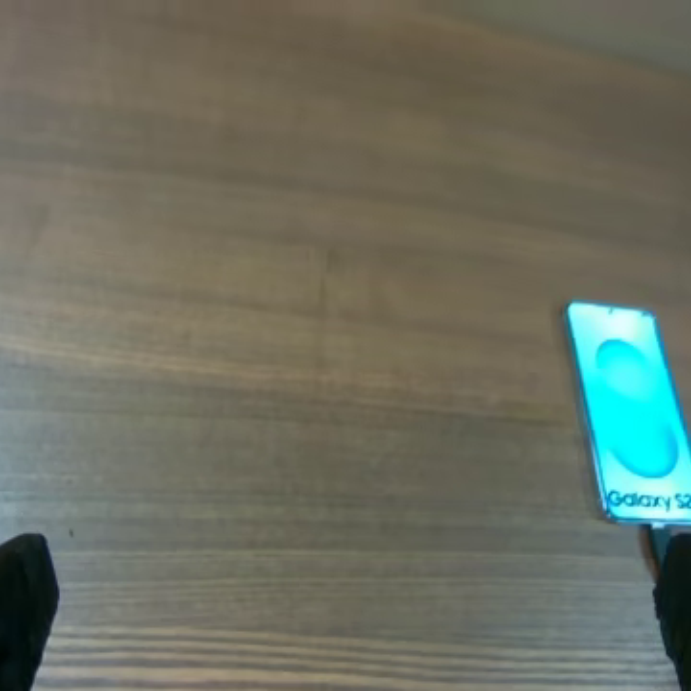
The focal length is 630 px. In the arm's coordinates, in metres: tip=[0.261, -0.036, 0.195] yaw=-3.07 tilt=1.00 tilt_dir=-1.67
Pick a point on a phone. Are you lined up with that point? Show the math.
Phone: at (649, 478)
Going straight down, the gripper lands at: (234, 654)
Offset right in the picture ≈ 0.232 m
Offset up in the picture ≈ 0.099 m
Picture right, in the arm's axes = (cos(yaw), sin(yaw)) = (cos(-3.07), sin(-3.07)) = (-0.997, -0.072)
Picture up, in the arm's axes = (-sin(yaw), cos(yaw)) = (0.072, -0.997)
Move = offset right × picture right + offset up × picture up = 0.232 × (-0.997, -0.072) + 0.099 × (0.072, -0.997) = (-0.224, -0.115) m
Goal = tip + move = (0.261, -0.036) + (-0.224, -0.115) = (0.037, -0.151) m
Length of the move = √((-0.224)² + (-0.115)²) = 0.252 m
Lined up (within 0.02 m)? 0.252 ≥ 0.02, so no
